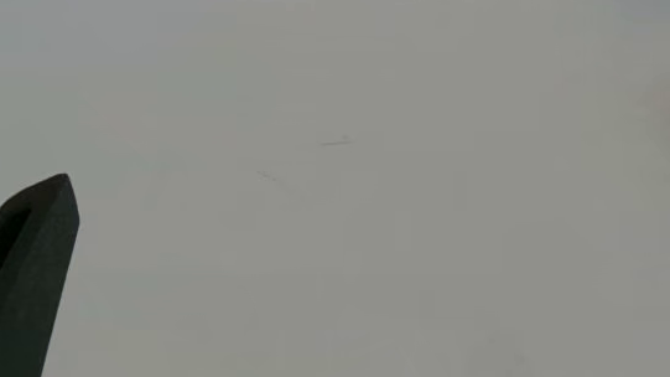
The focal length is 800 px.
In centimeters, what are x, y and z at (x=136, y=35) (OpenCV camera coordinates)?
(-9.8, -7.5, 39.7)

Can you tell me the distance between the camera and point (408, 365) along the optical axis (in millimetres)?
242

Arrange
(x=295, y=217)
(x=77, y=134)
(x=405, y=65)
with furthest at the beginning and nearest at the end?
(x=405, y=65) > (x=77, y=134) > (x=295, y=217)

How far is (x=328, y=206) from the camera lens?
299mm

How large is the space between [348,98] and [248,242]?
3.93 inches

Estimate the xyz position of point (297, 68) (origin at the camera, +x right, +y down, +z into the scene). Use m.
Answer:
(-0.018, -0.055, 0.376)

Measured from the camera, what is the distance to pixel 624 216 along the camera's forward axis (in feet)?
0.980

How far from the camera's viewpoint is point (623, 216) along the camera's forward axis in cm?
29.9

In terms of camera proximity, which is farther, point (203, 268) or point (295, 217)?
point (295, 217)

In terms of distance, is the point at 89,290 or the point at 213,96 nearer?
the point at 89,290

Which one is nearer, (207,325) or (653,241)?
(207,325)

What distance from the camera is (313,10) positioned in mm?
421

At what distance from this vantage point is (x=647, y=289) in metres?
0.269

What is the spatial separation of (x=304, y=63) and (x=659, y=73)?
0.167 metres

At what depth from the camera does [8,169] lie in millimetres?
314

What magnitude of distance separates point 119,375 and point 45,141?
0.427ft

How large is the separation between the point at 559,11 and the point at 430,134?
13.8 cm

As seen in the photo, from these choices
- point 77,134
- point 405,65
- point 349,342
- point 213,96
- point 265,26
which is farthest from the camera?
point 265,26

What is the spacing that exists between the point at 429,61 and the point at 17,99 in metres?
0.188

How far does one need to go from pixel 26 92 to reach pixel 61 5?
8.4 centimetres

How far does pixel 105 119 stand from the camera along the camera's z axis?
1.119 feet

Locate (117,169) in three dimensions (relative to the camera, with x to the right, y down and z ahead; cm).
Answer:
(-8.6, -0.7, 31.5)

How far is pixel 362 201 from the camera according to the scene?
11.90 inches
